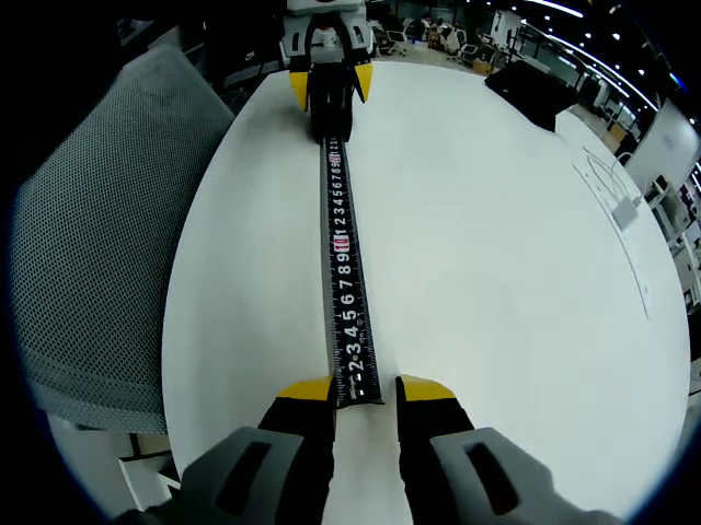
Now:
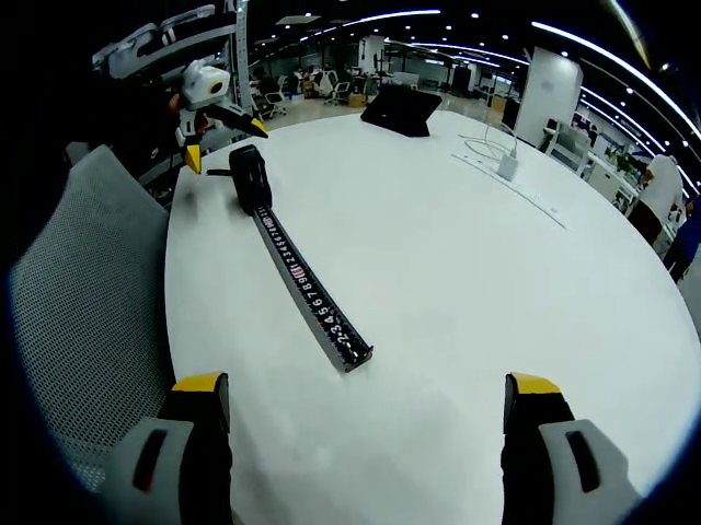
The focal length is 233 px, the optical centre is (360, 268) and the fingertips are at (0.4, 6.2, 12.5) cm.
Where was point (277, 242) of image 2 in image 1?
[334, 190]
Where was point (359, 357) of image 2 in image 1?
[364, 397]
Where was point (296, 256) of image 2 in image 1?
[349, 219]
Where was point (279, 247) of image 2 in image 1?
[334, 198]
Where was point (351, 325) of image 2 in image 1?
[374, 354]
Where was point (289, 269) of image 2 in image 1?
[332, 235]
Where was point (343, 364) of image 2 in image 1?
[339, 394]
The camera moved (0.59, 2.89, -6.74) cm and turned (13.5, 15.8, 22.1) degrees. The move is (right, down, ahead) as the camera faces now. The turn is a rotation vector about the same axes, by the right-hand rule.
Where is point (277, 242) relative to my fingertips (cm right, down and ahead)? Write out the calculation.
Same point in image 1: (334, 190)
Lens distortion: small
Without the rotation = (334, 190) rotated by (-13.5, -15.8, -22.1) degrees = (250, 271)
Parallax in y = 271 − 242 = 29 px
Pixels from centre = 271 − 268 = 3 px
Depth = (focal length × move down − pixels from centre × move ahead) / parallax = (233 × 2.89 − 3 × (-6.74)) / 29 = (673.37 − (-20.22)) / 29 = 693.59 / 29 = 23.9 cm
Right of the camera ≈ -8.9 cm
Down from the camera ≈ -2.9 cm
From the fingertips = (right, down, depth) − fingertips = (-8.9, -2.9, 23.9) − (0.4, 6.2, 12.5) = (-9.3, -9.1, 11.4) cm
Between the fingers? no
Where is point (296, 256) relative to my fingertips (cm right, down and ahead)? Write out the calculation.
Same point in image 1: (349, 219)
Lens distortion: small
Without the rotation = (349, 219) rotated by (-13.5, -15.8, -22.1) degrees = (276, 293)
Parallax in y = 293 − 256 = 37 px
Pixels from centre = 293 − 268 = 25 px
Depth = (focal length × move down − pixels from centre × move ahead) / parallax = (233 × 2.89 − 25 × (-6.74)) / 37 = (673.37 − (-168.5)) / 37 = 841.87 / 37 = 22.8 cm
Right of the camera ≈ -6.4 cm
Down from the camera ≈ -1.2 cm
From the fingertips = (right, down, depth) − fingertips = (-6.4, -1.2, 22.8) − (0.4, 6.2, 12.5) = (-6.8, -7.4, 10.3) cm
Between the fingers? no
